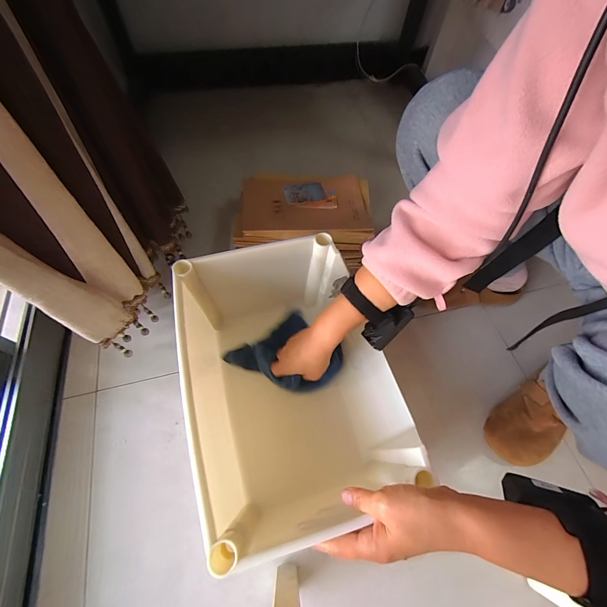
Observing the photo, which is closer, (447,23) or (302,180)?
(302,180)

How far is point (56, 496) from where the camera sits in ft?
1.531

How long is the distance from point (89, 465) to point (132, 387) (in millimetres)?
129

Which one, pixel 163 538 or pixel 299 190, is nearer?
pixel 163 538

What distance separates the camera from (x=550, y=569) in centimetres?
22.1

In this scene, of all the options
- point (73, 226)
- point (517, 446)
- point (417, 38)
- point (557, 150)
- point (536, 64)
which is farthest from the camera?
point (417, 38)

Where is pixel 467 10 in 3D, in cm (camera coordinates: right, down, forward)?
(47.4, -84.4, 85.9)

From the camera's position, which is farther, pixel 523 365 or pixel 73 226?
pixel 523 365

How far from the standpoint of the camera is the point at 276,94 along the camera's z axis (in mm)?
1027

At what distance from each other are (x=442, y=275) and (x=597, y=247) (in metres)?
0.118

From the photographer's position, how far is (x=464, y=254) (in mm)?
313

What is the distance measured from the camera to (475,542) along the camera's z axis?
0.792ft

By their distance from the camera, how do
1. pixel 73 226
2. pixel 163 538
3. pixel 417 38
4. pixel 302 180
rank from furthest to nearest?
pixel 417 38 > pixel 302 180 > pixel 163 538 > pixel 73 226

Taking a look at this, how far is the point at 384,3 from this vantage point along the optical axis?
101.1cm

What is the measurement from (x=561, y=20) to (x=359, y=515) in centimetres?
39.5

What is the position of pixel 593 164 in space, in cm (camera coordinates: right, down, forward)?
(18.9, -9.1, 19.4)

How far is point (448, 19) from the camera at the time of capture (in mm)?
908

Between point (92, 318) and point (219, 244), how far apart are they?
415mm

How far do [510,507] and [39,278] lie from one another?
515 millimetres

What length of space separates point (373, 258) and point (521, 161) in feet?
0.488

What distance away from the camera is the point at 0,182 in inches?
10.90

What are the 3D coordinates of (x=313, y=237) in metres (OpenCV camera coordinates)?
(0.014, -0.096, 0.433)

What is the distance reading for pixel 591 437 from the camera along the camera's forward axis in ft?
0.867
